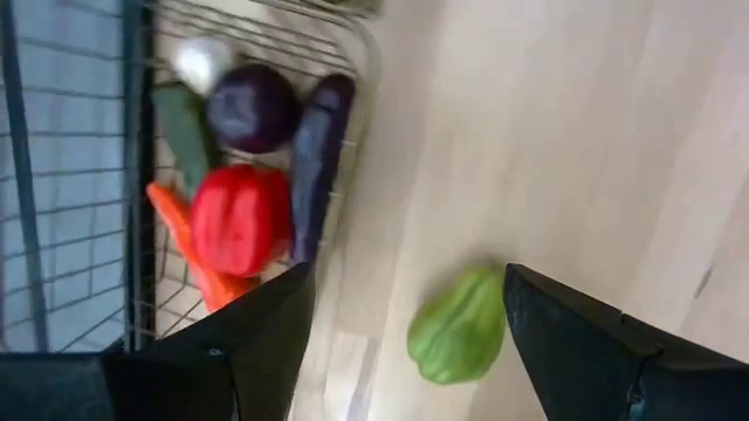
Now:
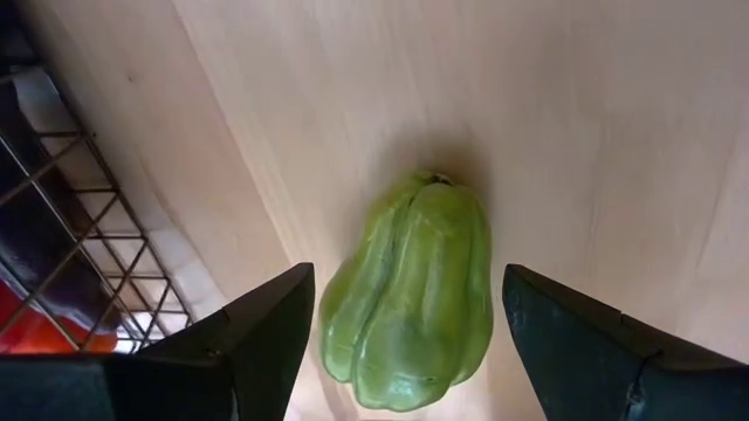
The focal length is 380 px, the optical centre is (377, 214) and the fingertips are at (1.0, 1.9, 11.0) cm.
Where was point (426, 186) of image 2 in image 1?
[495, 269]
